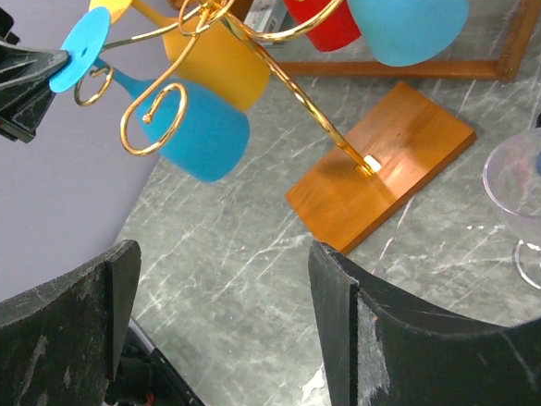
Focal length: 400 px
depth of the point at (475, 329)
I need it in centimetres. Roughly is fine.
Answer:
6 cm
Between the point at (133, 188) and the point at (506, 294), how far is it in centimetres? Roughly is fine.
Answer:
66 cm
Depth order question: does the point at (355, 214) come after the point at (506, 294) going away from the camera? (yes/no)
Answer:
Yes
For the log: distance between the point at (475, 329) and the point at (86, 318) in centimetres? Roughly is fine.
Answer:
8 cm
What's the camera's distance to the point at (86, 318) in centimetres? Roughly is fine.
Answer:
10 cm
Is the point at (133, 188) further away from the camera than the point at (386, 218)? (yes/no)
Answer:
Yes
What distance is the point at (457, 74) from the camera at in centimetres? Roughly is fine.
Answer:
48 cm
